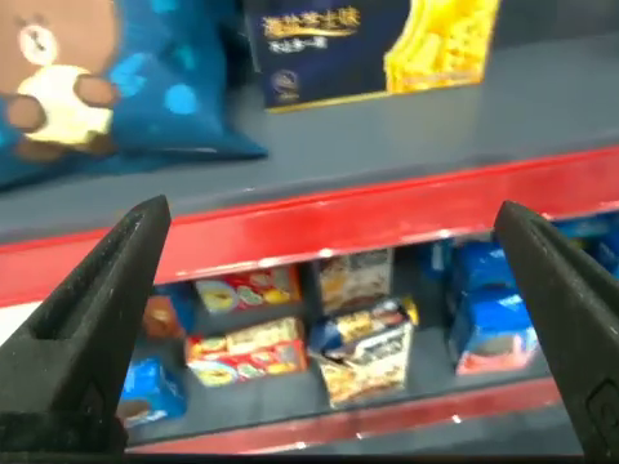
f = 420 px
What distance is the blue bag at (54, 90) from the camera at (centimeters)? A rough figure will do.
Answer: 20
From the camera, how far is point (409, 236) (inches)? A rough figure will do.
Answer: 10
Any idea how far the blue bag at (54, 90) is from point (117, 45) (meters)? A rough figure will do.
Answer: 0.04
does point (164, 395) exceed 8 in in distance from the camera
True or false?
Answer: true
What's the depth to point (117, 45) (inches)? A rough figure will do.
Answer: 8
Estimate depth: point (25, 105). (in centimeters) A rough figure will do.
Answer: 20
